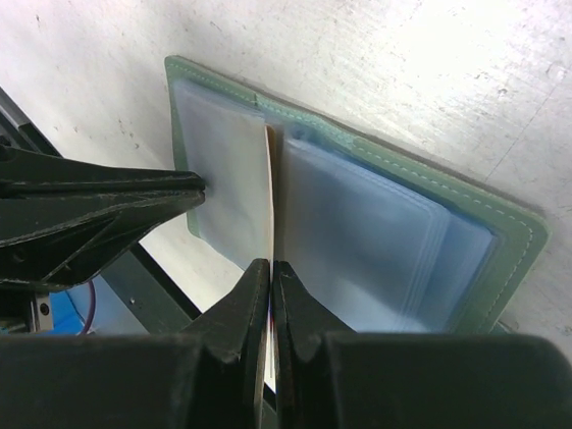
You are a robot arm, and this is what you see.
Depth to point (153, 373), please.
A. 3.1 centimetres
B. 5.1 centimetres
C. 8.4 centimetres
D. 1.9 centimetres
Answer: A. 3.1 centimetres
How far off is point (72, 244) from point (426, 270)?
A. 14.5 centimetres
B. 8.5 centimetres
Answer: A. 14.5 centimetres
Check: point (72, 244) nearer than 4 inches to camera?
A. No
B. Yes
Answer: A. No
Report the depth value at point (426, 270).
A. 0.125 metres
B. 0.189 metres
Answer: A. 0.125 metres
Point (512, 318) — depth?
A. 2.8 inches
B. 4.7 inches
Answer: B. 4.7 inches
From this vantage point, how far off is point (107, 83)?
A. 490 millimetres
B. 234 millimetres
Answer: B. 234 millimetres
